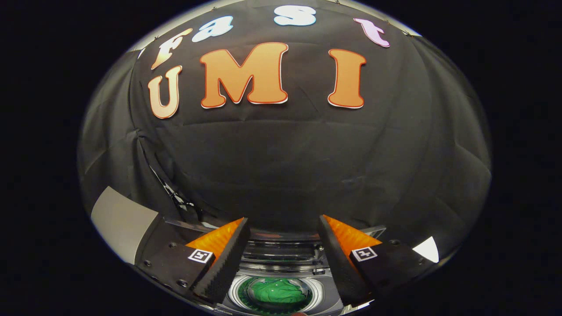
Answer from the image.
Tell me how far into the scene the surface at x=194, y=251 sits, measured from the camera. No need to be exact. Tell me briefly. Around 63 millimeters.
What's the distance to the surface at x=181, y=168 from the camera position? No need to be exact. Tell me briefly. 788 millimeters, roughly.
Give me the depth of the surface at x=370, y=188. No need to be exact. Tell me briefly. I'd estimate 749 millimeters.
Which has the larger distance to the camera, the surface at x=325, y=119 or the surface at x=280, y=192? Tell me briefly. The surface at x=280, y=192, it's more distant.
